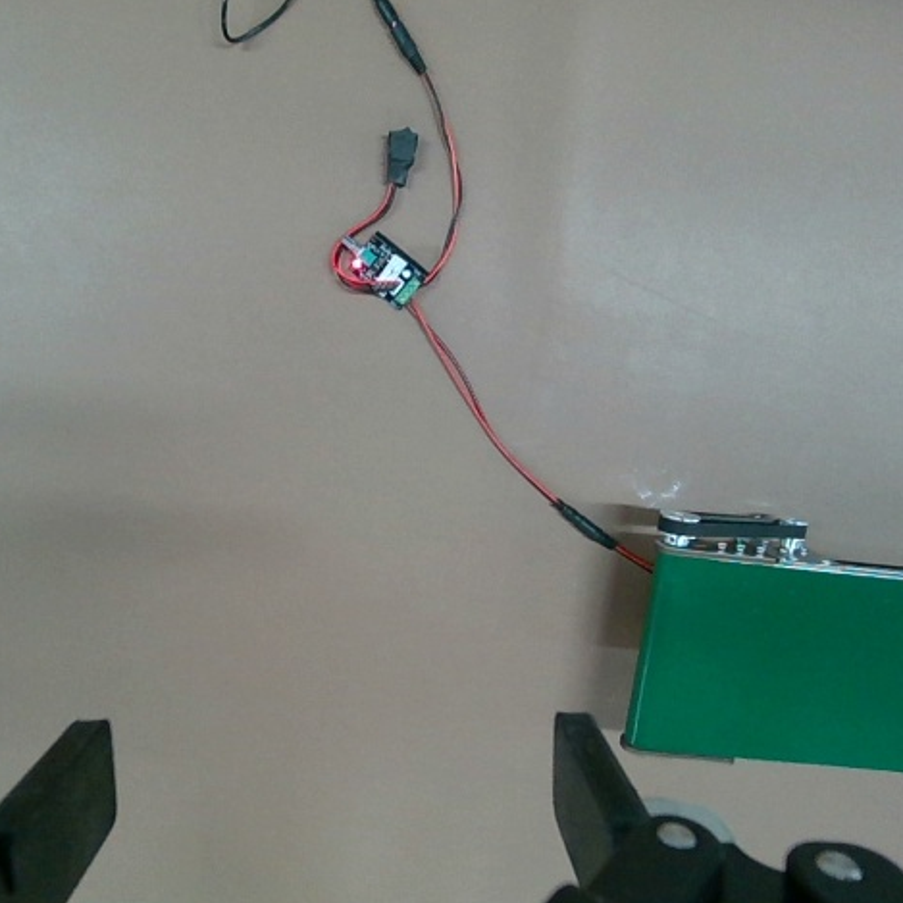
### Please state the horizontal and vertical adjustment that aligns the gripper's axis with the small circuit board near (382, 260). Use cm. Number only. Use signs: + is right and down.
[0.7, -16.6]

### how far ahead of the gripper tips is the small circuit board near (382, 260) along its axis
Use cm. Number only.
39.2

